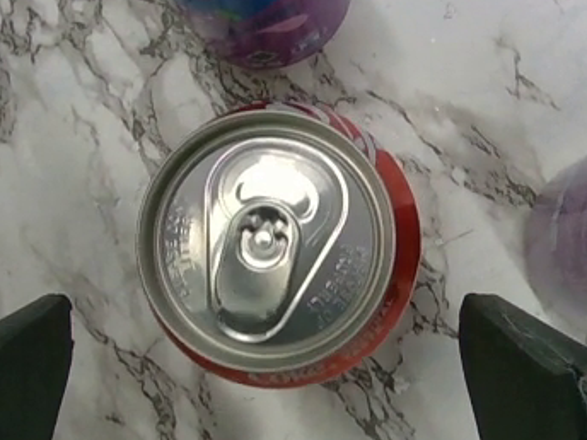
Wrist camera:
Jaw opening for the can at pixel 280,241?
6.1 centimeters
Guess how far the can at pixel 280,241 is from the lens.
13.8 centimeters
